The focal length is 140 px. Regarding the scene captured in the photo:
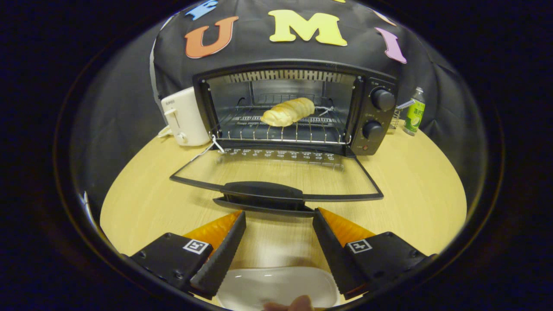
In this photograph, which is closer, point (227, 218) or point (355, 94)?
point (227, 218)

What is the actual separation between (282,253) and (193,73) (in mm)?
828

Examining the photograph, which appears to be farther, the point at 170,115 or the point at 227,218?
the point at 170,115

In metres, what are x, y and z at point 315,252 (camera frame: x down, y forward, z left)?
(0.125, 0.131, -0.041)

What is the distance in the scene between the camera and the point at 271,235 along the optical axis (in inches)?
6.13

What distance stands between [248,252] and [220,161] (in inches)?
8.23

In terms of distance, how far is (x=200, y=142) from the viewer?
306 millimetres

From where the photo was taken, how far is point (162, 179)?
0.242m

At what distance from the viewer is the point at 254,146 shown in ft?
0.845

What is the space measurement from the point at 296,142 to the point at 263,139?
59 millimetres

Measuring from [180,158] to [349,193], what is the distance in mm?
384

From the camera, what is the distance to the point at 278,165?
10.12 inches

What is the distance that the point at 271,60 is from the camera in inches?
5.63

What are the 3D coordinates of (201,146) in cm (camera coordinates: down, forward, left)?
(-4.6, 33.0, 20.9)

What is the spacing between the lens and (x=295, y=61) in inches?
5.56

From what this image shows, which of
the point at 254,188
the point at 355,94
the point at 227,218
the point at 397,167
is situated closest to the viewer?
the point at 227,218

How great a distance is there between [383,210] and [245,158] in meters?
0.272

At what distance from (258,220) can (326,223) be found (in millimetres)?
99

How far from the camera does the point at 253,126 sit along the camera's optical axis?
11.51 inches

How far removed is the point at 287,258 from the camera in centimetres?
12.8

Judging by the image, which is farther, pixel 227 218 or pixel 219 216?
pixel 219 216

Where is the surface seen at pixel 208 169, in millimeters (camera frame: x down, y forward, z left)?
(19, 258, 145)

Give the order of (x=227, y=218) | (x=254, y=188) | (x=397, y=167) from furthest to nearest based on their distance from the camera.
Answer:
(x=397, y=167) → (x=254, y=188) → (x=227, y=218)
